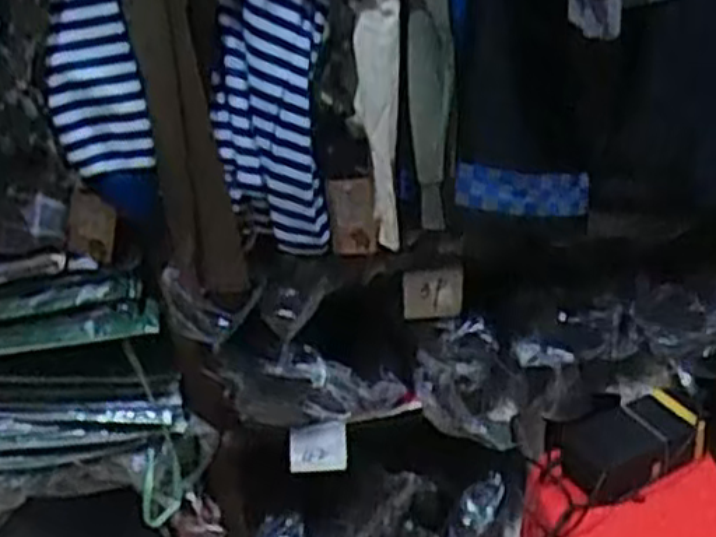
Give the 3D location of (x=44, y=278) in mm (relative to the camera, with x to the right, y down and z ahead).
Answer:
(-380, 15, 1289)

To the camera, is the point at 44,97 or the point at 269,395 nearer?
the point at 44,97

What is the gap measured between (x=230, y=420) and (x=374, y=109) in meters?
0.499

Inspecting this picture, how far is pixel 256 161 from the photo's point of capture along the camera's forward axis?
119.0 centimetres

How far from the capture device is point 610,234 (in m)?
1.291

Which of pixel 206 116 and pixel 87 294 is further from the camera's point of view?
pixel 87 294

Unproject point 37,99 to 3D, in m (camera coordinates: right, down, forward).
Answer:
(-0.345, -0.181, 1.161)

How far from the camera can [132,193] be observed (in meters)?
1.215

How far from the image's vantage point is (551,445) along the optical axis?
1.428 m

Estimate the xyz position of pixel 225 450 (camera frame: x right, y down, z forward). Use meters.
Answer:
(-0.185, 0.259, 1.442)

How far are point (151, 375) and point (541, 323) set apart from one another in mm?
527

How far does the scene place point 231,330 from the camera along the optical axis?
1303 millimetres

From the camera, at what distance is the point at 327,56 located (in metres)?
1.154

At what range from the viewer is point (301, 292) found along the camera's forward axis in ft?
4.296

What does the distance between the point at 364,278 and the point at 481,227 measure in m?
0.166

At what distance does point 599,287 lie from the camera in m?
1.344

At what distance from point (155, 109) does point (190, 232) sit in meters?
0.154

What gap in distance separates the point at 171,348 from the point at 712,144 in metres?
0.749

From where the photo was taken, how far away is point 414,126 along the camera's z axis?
1185mm

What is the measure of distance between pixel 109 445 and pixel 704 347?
84.5 cm

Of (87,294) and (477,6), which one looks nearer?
(477,6)
